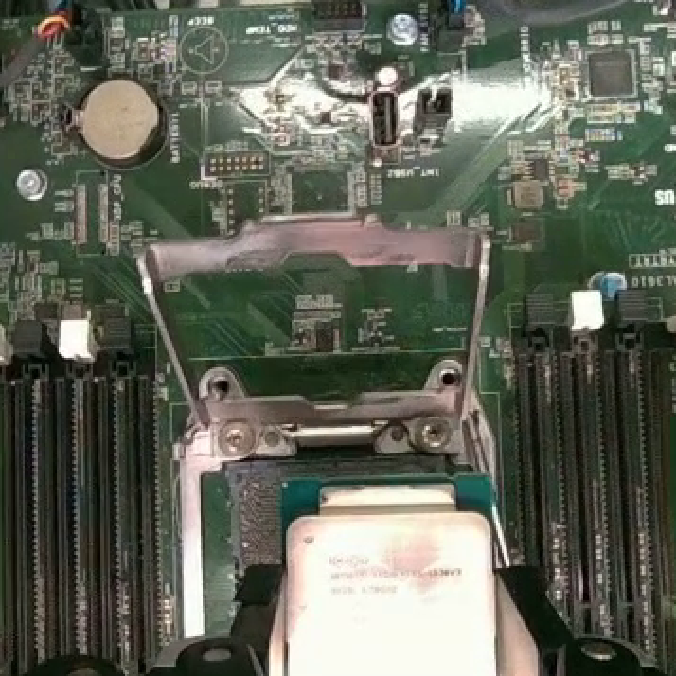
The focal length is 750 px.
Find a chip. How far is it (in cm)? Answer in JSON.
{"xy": [610, 69], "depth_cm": 18.7}
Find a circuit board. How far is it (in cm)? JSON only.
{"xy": [648, 158], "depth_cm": 18.5}
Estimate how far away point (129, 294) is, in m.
0.18
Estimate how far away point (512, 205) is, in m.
0.18
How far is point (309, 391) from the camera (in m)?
0.18
